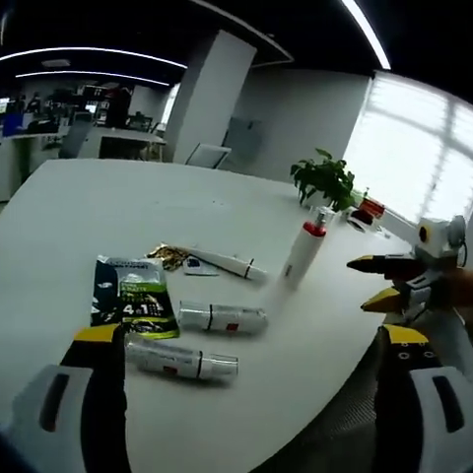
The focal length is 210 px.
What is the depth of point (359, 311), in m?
0.40
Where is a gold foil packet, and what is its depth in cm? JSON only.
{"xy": [171, 255], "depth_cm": 36.7}
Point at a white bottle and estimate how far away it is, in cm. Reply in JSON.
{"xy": [304, 248], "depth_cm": 37.2}
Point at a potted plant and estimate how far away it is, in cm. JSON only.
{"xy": [327, 177], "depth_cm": 100.1}
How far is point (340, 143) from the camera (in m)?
2.39
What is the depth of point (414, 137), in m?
1.73
